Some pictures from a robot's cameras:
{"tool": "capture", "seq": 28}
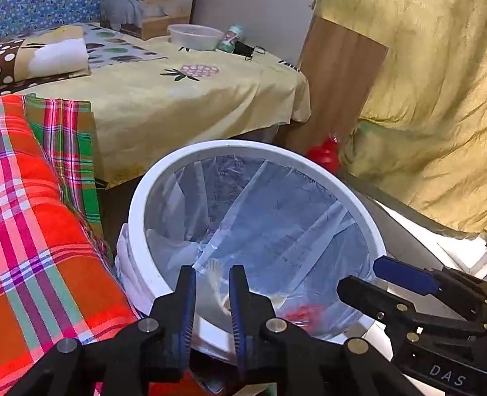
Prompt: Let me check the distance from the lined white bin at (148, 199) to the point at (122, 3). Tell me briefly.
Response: roughly 114.4 centimeters

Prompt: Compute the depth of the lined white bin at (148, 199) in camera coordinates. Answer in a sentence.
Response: The depth is 16.8 centimeters.

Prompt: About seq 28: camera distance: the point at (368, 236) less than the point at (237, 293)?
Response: No.

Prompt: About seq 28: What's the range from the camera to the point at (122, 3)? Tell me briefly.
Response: Estimated at 82.4 centimeters.

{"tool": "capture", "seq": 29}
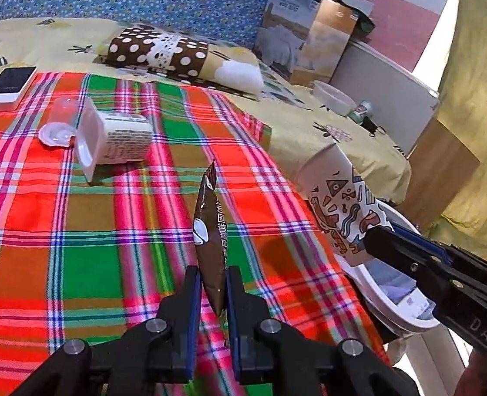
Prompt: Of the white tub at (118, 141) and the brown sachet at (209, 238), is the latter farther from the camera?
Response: No.

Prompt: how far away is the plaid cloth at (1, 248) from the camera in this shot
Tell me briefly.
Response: 12.5 centimeters from the camera.

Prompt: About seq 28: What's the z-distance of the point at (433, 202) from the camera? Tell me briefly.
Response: Roughly 85.3 centimeters.

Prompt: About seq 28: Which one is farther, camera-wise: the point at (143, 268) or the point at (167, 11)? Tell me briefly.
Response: Farther: the point at (167, 11)

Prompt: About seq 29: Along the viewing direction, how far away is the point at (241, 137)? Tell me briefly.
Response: Depth: 34.7 centimeters.

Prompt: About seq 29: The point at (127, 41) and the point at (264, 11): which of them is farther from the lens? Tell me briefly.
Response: Farther: the point at (264, 11)

